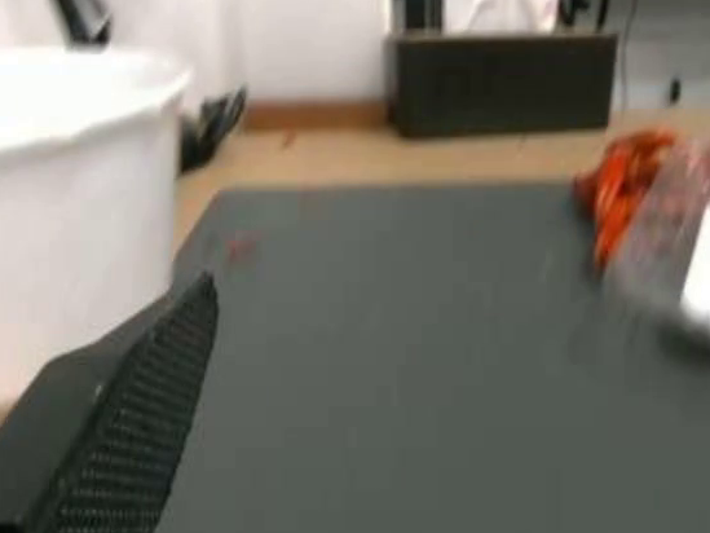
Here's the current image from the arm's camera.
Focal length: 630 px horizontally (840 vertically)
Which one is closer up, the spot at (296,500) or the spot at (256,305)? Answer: The spot at (296,500).
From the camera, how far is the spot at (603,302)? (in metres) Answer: ~0.327 m.
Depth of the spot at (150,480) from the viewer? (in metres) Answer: ~0.100 m.
